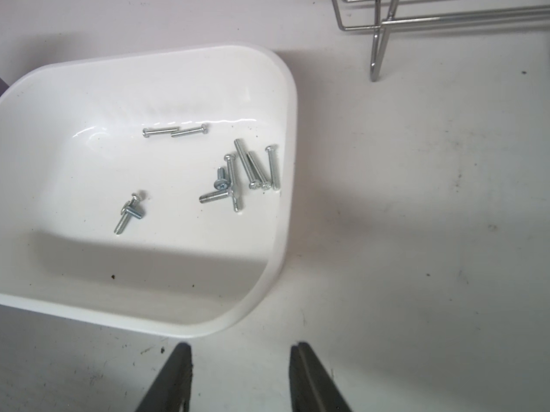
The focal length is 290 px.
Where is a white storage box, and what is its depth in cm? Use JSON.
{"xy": [109, 314], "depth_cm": 14.3}
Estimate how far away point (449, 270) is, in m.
0.169
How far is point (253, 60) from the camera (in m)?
0.189
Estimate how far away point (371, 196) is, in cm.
19.5
